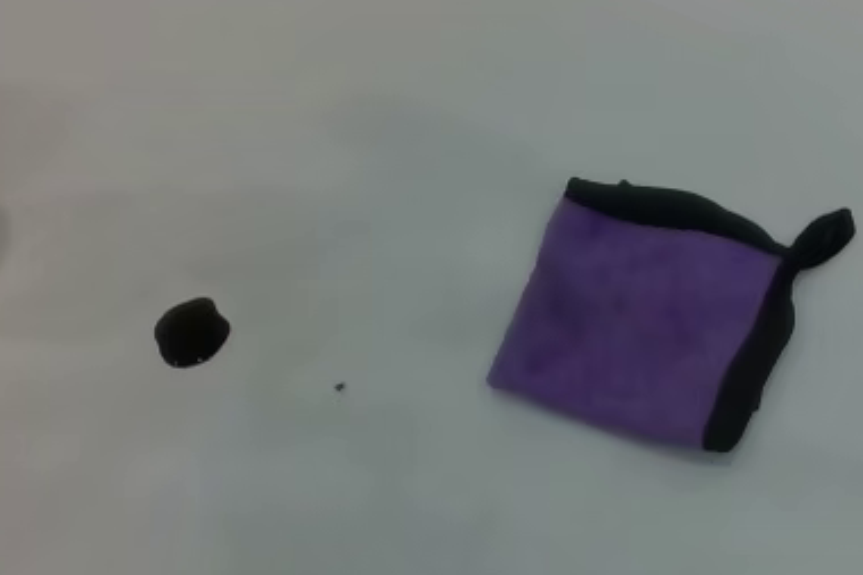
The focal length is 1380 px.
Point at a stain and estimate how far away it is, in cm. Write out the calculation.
Pixel: (189, 335)
Endpoints: (160, 349), (223, 317)
Size in the image = sqrt((223 - 160)^2 + (349 - 317)^2) = 71 px
Real size ≈ 3.0 cm
Distance = focal length * real size / size in the image = 1380 * 3.0 / 71 = 58.3 cm
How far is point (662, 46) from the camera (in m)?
0.687
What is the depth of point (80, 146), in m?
0.674
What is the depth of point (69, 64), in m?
0.705
